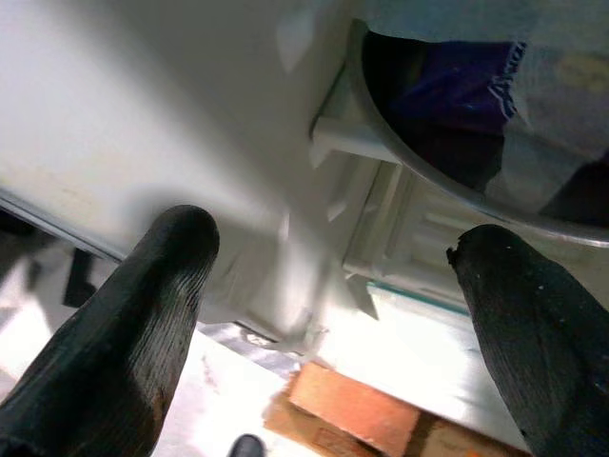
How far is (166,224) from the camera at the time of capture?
85 millimetres

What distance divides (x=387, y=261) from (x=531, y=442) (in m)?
0.227

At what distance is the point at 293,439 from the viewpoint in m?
0.642

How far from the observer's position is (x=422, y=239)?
0.293 metres

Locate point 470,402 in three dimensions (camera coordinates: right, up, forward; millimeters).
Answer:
(200, -214, 447)

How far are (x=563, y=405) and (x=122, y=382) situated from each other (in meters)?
0.071

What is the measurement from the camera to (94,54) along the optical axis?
0.284ft

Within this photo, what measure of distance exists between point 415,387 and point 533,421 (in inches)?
17.61

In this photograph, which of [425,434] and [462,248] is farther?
[425,434]

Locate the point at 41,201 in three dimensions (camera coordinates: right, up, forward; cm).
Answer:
(-6.2, 0.5, 9.0)

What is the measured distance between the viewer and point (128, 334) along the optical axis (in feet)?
0.198

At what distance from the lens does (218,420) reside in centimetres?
70.0

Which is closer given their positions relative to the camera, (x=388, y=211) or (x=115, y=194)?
(x=115, y=194)

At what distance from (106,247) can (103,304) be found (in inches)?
1.79

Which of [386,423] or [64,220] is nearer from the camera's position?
[64,220]

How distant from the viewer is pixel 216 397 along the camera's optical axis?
71.5cm

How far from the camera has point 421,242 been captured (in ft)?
0.957
